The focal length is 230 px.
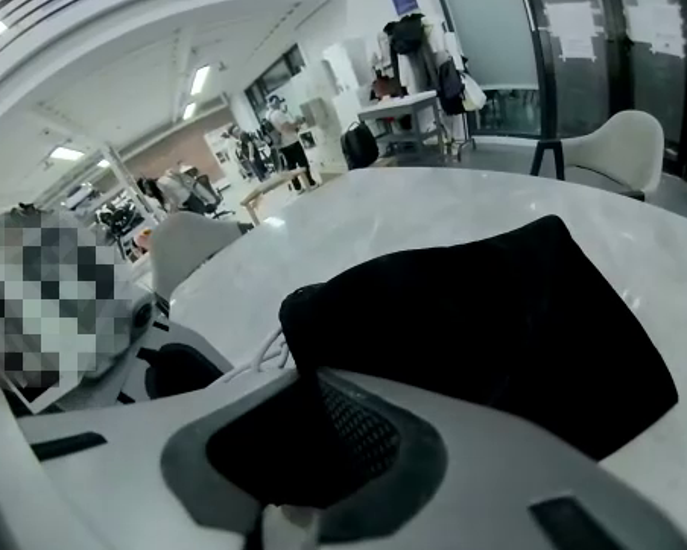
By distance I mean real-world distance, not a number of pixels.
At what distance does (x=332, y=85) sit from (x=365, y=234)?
11.160ft

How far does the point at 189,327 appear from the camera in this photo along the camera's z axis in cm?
33.9

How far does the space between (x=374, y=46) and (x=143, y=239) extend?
368.3 centimetres

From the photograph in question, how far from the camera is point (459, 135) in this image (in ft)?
7.428

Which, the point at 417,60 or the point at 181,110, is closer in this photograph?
the point at 417,60

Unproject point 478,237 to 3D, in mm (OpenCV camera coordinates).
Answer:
(188, -49, 300)

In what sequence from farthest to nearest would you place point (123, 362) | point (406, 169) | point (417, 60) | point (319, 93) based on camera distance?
point (319, 93) → point (417, 60) → point (406, 169) → point (123, 362)

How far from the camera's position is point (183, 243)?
885 mm

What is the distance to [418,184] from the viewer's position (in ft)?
1.519

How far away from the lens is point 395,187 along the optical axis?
0.485 m

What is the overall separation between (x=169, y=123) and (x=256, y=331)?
5.375 meters

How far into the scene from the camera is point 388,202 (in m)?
0.444

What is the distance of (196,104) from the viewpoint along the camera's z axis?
3.224 m

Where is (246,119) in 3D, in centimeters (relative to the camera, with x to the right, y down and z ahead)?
(-186.4, -311.0, 372.9)

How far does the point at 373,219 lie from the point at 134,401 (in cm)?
40.6

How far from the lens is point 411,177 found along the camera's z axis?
505 mm

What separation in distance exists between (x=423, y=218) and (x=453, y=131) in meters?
2.690

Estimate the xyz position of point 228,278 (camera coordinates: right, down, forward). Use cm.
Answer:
(-22.3, 1.0, 41.4)

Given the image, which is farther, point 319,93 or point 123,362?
point 319,93

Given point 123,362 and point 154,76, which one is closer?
point 123,362

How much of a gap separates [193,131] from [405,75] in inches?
159.89

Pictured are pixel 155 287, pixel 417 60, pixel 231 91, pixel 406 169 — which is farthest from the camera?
pixel 231 91

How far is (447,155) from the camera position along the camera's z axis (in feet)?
7.431
